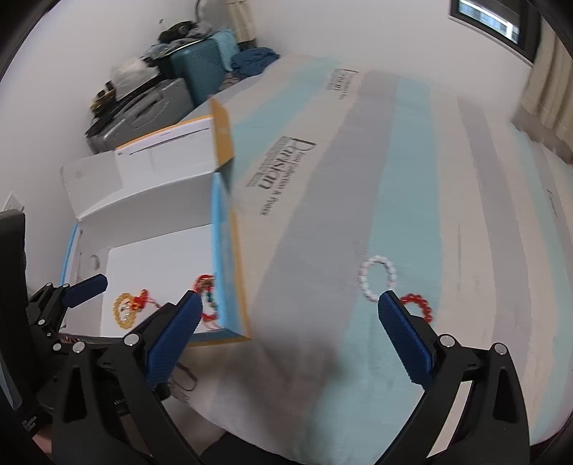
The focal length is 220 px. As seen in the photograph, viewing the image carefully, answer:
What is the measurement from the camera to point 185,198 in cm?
34.0

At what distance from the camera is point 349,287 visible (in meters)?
0.328

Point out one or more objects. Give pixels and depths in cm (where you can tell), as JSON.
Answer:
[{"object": "yellow bead bracelet", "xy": [125, 310]}, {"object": "red bead bracelet", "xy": [420, 303]}, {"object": "white pearl bracelet", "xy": [377, 278]}, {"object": "striped bed cover", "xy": [358, 178], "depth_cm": 45.7}]

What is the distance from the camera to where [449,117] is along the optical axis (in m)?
0.602

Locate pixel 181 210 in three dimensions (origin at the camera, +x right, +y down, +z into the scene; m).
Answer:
(-0.199, -0.041, 0.359)

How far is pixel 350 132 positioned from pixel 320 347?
540 millimetres

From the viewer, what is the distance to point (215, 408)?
0.790 feet

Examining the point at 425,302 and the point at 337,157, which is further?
the point at 337,157

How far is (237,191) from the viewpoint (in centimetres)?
45.0

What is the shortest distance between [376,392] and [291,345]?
0.148 meters

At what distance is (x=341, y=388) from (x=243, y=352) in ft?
0.494

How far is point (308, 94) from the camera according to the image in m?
0.700

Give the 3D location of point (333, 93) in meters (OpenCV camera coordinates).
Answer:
(0.152, -0.521, 0.696)

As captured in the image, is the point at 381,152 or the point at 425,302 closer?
the point at 425,302

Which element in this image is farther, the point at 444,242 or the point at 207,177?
the point at 444,242

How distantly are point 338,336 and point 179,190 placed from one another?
335 mm

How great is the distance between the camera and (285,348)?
285 millimetres

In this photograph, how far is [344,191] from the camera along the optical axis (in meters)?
0.436
